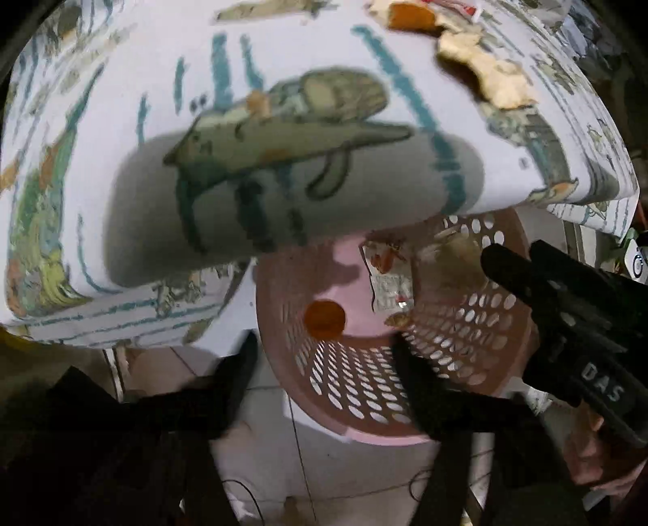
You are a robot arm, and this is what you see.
farther from camera (point (189, 398) vs point (353, 195)) ... point (189, 398)
sensor-to-point (383, 264) distance (inches) ... 15
point (386, 320) observed depth (inches) ... 15
point (438, 315)/point (391, 471) farther from lens ... point (391, 471)
point (213, 132) z distance from camera (inches) ... 2
